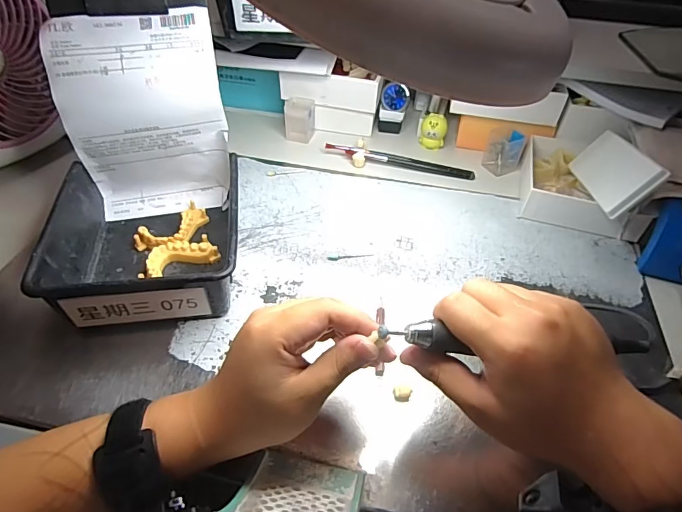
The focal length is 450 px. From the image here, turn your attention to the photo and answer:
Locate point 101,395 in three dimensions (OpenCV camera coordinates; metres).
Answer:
(-0.189, 0.110, 0.350)

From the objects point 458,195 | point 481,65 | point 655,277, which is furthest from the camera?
point 458,195

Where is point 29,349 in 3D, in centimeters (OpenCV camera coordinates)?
(-26.8, 8.0, 38.0)

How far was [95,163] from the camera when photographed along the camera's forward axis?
457 mm

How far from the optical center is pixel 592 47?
593 mm

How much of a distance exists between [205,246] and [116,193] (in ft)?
0.449

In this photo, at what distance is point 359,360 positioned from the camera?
274 millimetres

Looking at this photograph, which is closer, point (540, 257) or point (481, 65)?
point (481, 65)

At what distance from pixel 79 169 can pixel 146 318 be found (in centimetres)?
18.5

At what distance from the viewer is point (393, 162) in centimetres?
57.7

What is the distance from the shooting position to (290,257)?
0.460 metres

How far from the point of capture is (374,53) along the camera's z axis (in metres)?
0.183

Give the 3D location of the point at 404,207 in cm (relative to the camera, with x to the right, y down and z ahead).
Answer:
(7.4, -5.6, 52.0)

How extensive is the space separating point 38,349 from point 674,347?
55.7 cm

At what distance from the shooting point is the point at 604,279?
454 mm

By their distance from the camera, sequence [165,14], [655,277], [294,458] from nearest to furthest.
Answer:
[294,458]
[165,14]
[655,277]

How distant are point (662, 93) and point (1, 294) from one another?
2.445ft

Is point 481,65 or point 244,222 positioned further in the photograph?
point 244,222

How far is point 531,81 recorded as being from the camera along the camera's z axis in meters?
0.233

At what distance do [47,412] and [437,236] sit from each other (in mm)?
391

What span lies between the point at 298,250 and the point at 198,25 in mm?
234

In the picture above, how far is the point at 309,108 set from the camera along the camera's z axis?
1.949ft

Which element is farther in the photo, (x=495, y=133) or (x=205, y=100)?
(x=495, y=133)
